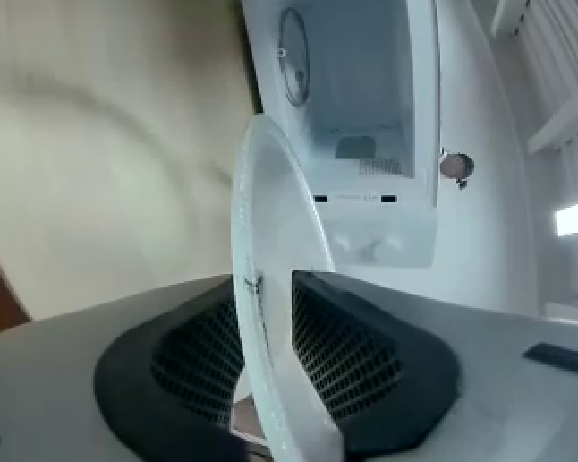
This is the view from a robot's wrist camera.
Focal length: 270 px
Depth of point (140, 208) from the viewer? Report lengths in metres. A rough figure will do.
It's roughly 0.20 metres from the lens.
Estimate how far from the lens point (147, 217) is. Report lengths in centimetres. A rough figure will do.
Looks like 21 centimetres.
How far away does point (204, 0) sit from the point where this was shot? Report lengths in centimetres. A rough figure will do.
Looks like 22 centimetres.
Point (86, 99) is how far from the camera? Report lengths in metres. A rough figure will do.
Maybe 0.14 metres.
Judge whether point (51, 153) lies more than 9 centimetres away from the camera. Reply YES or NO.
YES.
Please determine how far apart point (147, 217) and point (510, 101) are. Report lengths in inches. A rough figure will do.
About 150 inches apart.
